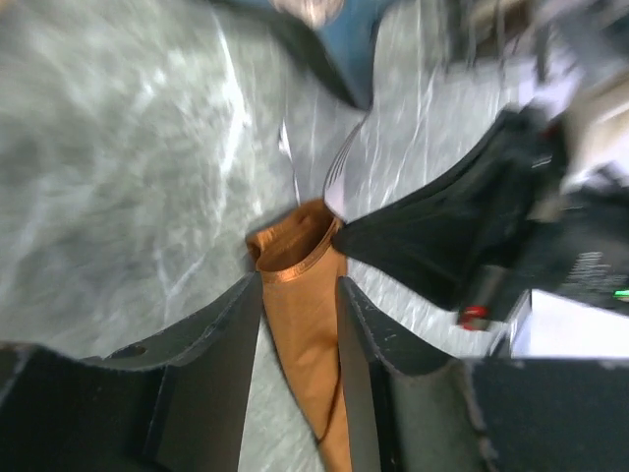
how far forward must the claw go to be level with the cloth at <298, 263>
2.1in
